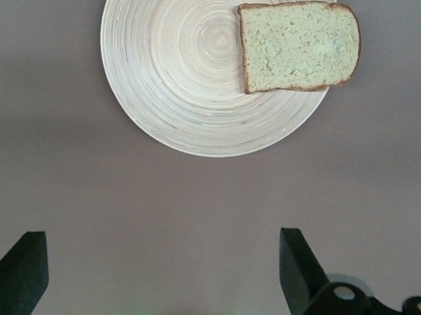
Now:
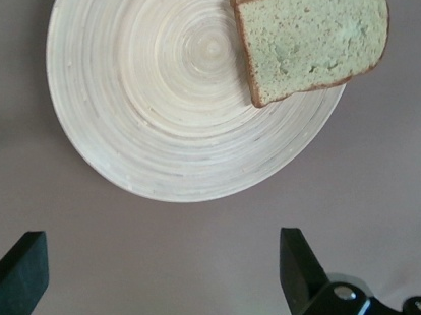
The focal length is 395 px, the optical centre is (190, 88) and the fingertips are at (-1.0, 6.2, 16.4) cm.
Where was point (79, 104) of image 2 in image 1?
[117, 48]
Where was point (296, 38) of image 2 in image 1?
[281, 43]
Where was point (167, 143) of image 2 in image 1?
[171, 101]
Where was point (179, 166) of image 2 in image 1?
[176, 120]
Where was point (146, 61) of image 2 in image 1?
[171, 36]
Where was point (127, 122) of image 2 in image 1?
[147, 74]
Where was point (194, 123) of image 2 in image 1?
[196, 93]
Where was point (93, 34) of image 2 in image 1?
[137, 5]
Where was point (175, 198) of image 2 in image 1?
[166, 142]
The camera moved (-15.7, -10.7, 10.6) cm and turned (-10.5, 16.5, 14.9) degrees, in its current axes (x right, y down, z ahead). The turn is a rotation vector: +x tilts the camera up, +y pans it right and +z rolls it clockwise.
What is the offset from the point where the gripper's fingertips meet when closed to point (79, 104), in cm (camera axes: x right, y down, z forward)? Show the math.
In image 1: (117, 48)
Lens distortion: small
Without the rotation = (117, 48) rotated by (10.5, -16.5, -14.9) degrees = (-35, 4)
Shift in x = -35 - 79 = -114 px
Pixels from centre = -35 - 190 = -225 px
Depth = (focal length * move right - pixels from centre * move ahead) / shift = (395 * (-15.7) - (-225) * 10.6) / (-114) = (-6201.5 - (-2385)) / (-114) = -3816.5 / (-114) = 33.5 cm
Right of the camera = (x - centre x) * depth / focal length = (79 - 190) * 33.5 / 395 = -9.4 cm
Down from the camera = (y - centre y) * depth / focal length = (104 - 88) * 33.5 / 395 = 1.4 cm
From the fingertips = (right, down, depth) - fingertips = (-9.4, 1.4, 33.5) - (-1.0, 6.2, 16.4) = (-8.4, -4.8, 17.1) cm
Between the fingers? no
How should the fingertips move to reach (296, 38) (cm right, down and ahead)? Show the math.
In image 1: (281, 43)
Lens distortion: small
Without the rotation = (281, 43) rotated by (10.5, -16.5, -14.9) degrees = (143, -39)
Shift in x = 143 - 296 = -153 px
Pixels from centre = 143 - 190 = -47 px
Depth = (focal length * move right - pixels from centre * move ahead) / shift = (395 * (-15.7) - (-47) * 10.6) / (-153) = (-6201.5 - (-498.2)) / (-153) = -5703.3 / (-153) = 37.3 cm
Right of the camera = (x - centre x) * depth / focal length = (296 - 190) * 37.3 / 395 = 10.0 cm
Down from the camera = (y - centre y) * depth / focal length = (38 - 88) * 37.3 / 395 = -4.7 cm
From the fingertips = (right, down, depth) - fingertips = (10.0, -4.7, 37.3) - (-1.0, 6.2, 16.4) = (11.0, -10.9, 20.9) cm
Between the fingers? no
